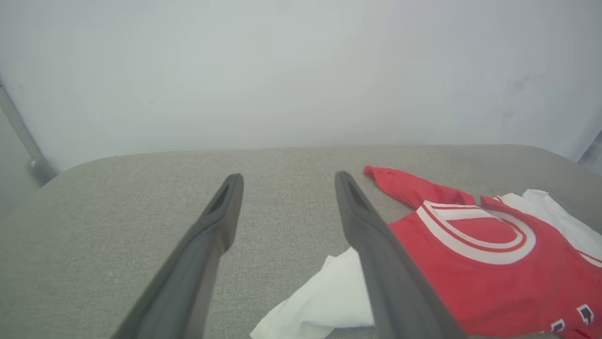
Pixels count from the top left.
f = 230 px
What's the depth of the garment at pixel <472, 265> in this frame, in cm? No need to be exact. 21 centimeters
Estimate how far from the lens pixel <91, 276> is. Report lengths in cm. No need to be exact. 22 centimeters
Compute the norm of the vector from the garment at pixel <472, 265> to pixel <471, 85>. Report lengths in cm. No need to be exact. 66 centimeters
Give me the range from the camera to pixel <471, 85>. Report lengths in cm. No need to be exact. 66 centimeters
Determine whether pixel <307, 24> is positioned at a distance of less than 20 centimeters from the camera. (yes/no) no
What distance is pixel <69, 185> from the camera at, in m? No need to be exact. 0.35 meters
